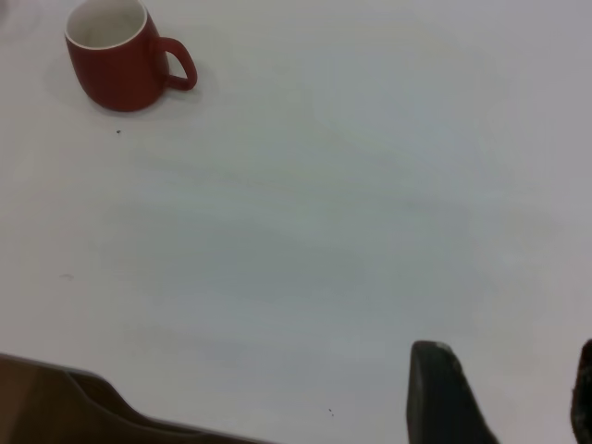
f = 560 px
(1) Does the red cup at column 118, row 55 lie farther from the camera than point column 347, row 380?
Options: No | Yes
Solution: Yes
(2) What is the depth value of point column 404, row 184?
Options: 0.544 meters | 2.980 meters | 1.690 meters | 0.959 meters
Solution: 0.544 meters
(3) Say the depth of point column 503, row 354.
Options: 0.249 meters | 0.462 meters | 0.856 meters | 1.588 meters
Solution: 0.462 meters
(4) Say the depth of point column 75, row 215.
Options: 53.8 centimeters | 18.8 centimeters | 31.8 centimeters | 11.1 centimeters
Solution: 53.8 centimeters
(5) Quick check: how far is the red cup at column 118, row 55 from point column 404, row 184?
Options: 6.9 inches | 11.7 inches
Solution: 11.7 inches
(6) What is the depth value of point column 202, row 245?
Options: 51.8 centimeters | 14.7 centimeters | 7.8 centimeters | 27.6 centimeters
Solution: 51.8 centimeters
